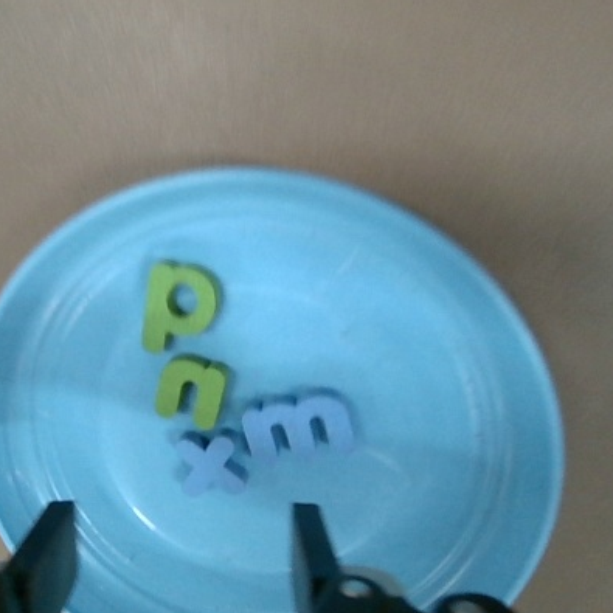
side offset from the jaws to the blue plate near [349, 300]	0.054 m to the right.
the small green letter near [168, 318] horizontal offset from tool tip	0.007 m to the left.
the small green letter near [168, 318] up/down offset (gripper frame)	0.061 m up.
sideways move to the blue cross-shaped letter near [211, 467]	0.008 m to the right.
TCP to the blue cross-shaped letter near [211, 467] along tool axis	0.061 m.
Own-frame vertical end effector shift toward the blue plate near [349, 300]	Up.
